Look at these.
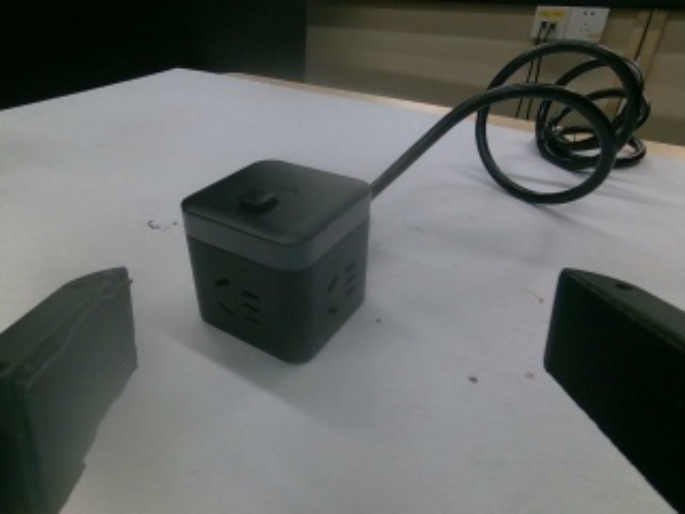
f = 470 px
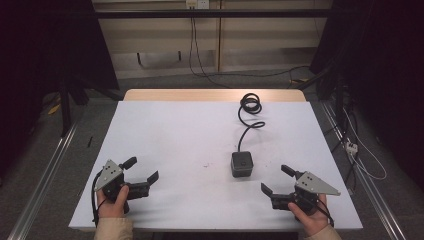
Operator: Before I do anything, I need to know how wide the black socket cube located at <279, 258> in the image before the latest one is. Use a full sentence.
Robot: Side to side, the width of the black socket cube located at <279, 258> in the image before the latest one is about 7.3 centimetres.
